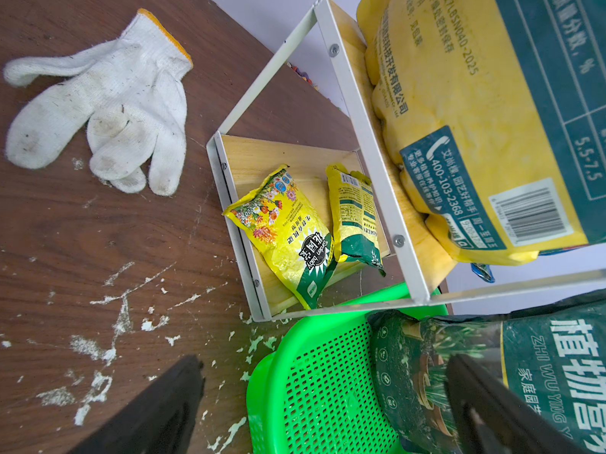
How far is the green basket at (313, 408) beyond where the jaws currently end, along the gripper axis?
11.4cm
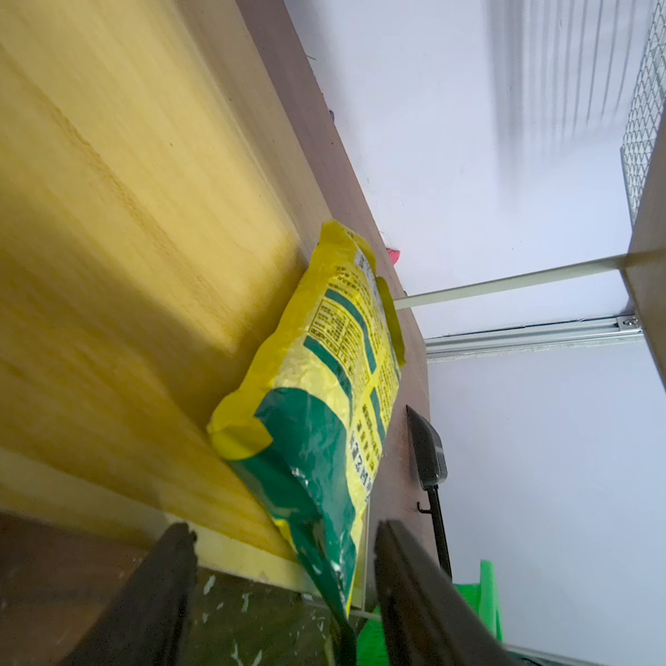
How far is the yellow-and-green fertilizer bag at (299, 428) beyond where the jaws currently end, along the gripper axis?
4.6cm
